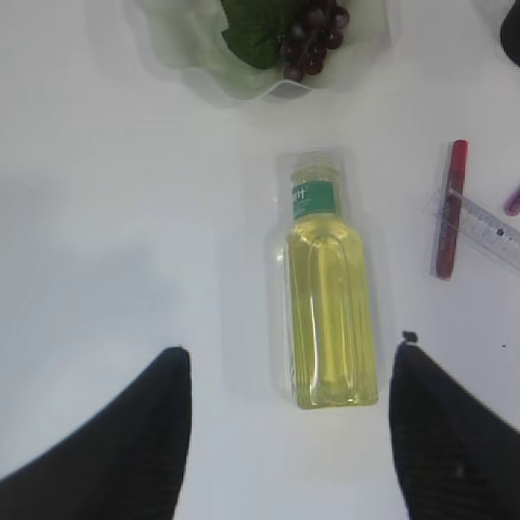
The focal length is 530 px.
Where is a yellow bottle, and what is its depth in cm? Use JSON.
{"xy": [335, 367], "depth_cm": 37.5}
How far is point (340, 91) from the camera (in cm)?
50.7
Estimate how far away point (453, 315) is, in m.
0.446
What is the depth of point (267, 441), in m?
0.414
